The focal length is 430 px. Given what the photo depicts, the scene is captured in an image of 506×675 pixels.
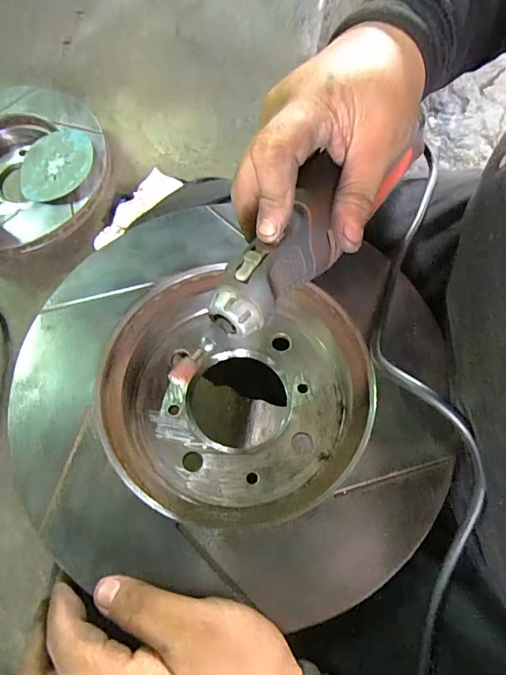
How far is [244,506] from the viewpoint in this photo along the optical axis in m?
0.259

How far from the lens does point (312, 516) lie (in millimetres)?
222

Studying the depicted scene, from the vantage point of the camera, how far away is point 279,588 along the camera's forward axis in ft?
0.687

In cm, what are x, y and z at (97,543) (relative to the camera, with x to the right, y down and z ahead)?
(-7.9, 10.5, 21.8)

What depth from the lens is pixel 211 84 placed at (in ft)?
2.191

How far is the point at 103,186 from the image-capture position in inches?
23.08

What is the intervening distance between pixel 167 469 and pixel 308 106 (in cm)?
21.2

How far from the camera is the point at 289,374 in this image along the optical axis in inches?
11.62

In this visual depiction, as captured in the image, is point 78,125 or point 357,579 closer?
point 357,579

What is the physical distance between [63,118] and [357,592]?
2.177ft

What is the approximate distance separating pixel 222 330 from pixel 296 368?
0.100 meters

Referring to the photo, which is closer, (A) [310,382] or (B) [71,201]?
(A) [310,382]

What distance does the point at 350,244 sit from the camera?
0.716 ft

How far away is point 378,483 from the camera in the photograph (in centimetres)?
22.8

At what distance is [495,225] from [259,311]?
0.347 feet

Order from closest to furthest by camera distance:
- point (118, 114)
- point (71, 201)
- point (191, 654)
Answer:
point (191, 654), point (71, 201), point (118, 114)

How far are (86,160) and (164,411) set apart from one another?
42.3cm

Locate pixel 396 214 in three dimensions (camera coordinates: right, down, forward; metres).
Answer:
(0.105, -0.089, 0.322)

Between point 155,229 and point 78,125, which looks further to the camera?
point 78,125

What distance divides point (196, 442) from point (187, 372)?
0.092 meters

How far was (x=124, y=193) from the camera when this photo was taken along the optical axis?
1.982ft

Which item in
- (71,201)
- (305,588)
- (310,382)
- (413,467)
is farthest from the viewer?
(71,201)

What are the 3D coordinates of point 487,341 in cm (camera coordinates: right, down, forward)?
(9.3, 0.2, 16.9)
